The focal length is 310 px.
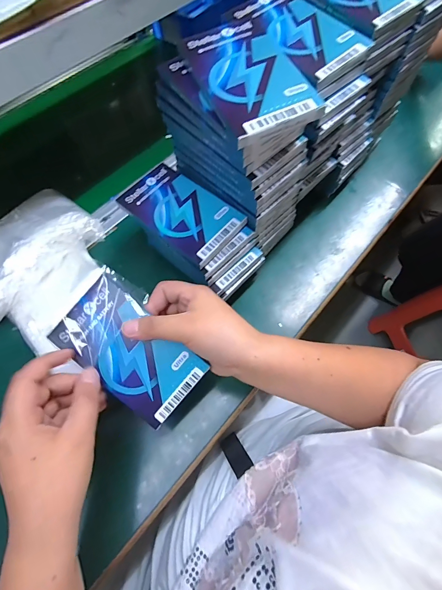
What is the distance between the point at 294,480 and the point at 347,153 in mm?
395

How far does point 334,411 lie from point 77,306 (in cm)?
26.9

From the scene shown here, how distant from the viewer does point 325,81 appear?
0.917ft

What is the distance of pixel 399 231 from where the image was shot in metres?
1.131

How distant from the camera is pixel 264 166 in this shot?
286mm

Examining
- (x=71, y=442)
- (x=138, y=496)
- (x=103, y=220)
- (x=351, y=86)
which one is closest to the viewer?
(x=71, y=442)

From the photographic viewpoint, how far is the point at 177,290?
294 millimetres

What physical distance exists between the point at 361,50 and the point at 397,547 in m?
0.384

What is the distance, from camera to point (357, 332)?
119.5cm

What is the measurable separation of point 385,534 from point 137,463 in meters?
0.287

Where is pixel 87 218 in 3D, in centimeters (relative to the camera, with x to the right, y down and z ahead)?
(-18.0, -10.4, 41.4)

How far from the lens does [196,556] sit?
29.9cm

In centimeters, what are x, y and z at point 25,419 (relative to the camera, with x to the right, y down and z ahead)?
(-14.0, 8.9, 22.0)

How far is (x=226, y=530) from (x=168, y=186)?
0.365m

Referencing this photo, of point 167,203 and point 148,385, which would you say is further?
point 167,203

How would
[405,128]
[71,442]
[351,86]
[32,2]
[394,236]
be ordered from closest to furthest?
1. [71,442]
2. [32,2]
3. [351,86]
4. [405,128]
5. [394,236]

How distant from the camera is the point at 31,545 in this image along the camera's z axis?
20.5 centimetres

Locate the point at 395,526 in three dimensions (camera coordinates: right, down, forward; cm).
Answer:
(9.6, 12.7, 16.9)

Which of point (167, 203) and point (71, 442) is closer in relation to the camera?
point (71, 442)

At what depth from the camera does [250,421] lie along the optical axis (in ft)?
1.581

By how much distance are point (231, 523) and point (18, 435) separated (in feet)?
0.697

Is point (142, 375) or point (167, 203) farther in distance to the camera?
point (167, 203)

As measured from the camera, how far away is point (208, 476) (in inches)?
14.81
